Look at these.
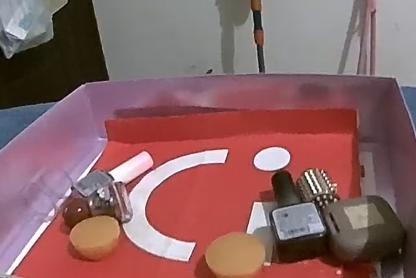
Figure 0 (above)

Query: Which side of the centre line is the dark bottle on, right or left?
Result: Right.
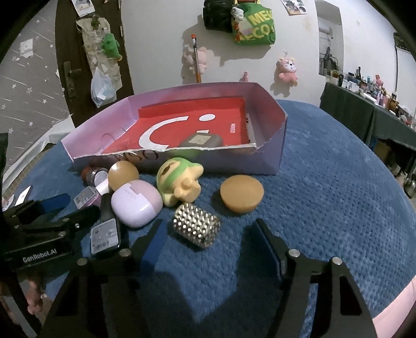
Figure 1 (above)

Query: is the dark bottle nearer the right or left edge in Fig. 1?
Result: Left.
